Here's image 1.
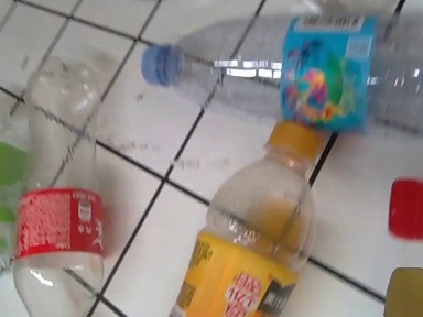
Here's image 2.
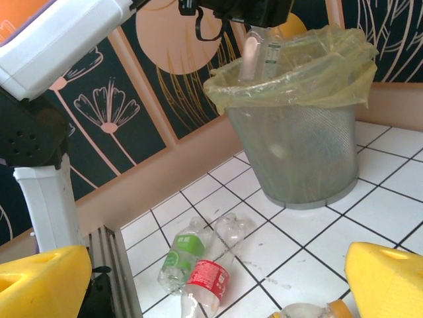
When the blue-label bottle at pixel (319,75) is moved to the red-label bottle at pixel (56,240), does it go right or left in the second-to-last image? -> left
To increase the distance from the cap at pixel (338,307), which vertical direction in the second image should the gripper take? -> up
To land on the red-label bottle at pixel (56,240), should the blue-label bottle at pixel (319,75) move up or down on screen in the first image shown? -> down
